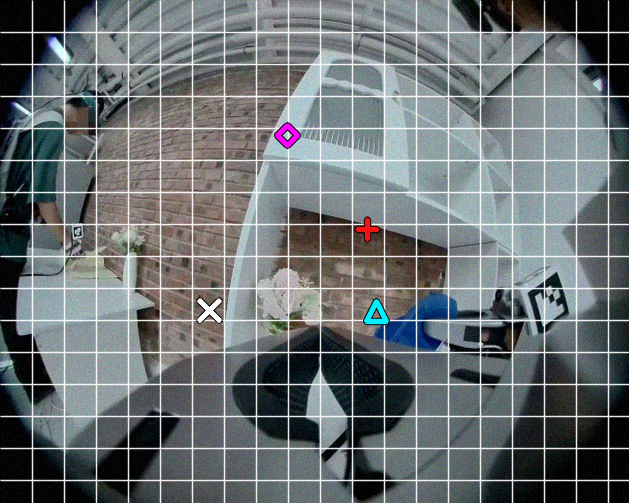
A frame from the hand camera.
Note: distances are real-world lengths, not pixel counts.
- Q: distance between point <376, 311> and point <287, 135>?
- A string stretched from point <376, 311> to point <287, 135> would measure 66.3 cm.
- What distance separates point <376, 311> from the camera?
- From the look of it, point <376, 311> is 57.4 cm from the camera.
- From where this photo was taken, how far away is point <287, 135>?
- Point <287, 135> lies at roughly 25.7 cm from the camera.
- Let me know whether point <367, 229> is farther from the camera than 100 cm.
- no
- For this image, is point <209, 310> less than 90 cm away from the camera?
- yes
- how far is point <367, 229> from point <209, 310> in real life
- A straight line from point <209, 310> to point <367, 229> would be 74.6 cm long.
